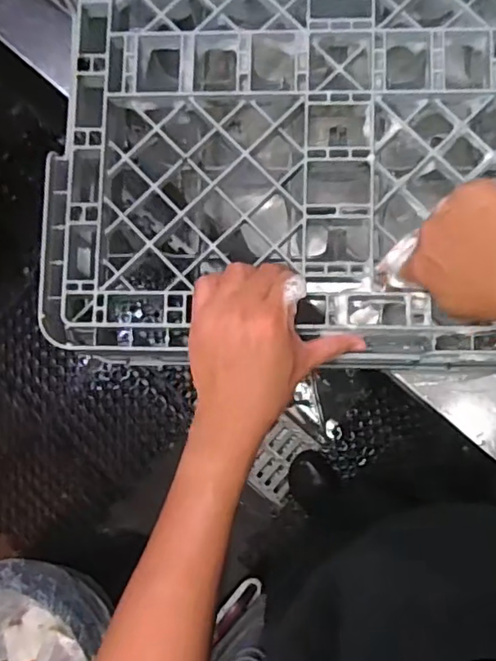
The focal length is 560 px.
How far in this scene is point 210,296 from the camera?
0.445m

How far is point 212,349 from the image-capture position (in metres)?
0.436

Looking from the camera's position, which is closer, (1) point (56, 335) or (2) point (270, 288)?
(2) point (270, 288)

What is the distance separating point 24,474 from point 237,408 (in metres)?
1.301

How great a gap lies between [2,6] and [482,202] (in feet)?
2.067

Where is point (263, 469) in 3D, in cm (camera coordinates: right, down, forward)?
(4.5, 37.7, 145.9)

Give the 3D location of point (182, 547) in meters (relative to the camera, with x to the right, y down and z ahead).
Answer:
(-0.047, 0.160, 0.398)

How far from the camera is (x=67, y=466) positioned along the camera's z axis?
59.94 inches

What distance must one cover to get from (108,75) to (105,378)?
1.082 metres

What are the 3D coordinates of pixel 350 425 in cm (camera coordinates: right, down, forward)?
(26.7, 25.0, 140.3)

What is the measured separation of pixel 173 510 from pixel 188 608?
74mm

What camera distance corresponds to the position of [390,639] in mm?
290

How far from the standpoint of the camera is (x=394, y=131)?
492 millimetres

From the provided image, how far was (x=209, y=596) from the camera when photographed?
15.51 inches

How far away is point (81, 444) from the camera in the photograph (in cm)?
151.6

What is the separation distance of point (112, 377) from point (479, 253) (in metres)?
1.262

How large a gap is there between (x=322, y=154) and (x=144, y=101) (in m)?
0.165

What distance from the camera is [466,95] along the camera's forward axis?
494mm

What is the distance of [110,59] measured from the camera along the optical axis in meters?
0.526

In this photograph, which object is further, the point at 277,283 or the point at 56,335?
the point at 56,335
